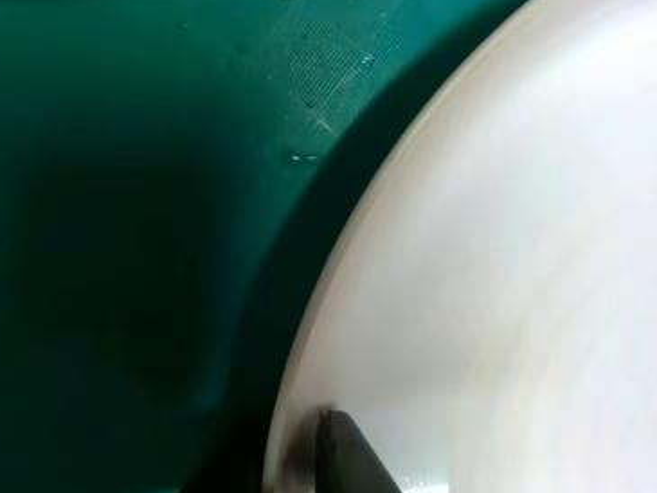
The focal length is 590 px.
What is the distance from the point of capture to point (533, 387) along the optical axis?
0.11 meters

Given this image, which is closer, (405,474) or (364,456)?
(364,456)

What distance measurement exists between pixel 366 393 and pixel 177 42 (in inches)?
2.50

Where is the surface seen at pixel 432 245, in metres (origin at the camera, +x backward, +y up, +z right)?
(-0.098, 0.000, 0.017)

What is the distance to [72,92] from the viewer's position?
0.274 ft

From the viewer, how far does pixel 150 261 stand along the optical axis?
90mm

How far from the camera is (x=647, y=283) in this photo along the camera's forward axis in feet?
0.36

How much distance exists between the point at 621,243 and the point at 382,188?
4.6 cm

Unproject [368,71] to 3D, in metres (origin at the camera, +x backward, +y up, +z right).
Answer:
(-0.093, 0.028, 0.006)

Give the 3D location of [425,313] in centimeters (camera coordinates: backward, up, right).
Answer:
(-9.9, -1.1, 1.6)

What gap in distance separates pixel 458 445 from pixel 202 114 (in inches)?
2.81

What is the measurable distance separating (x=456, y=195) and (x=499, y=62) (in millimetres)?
22

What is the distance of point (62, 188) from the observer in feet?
0.28

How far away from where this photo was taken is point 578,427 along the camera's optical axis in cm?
11.2

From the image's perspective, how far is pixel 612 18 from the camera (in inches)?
3.86

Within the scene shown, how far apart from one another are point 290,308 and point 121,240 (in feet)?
0.10

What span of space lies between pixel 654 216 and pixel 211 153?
79 mm

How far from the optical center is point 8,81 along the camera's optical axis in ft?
0.27

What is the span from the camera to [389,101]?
0.310ft

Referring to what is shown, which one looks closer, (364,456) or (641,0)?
(364,456)
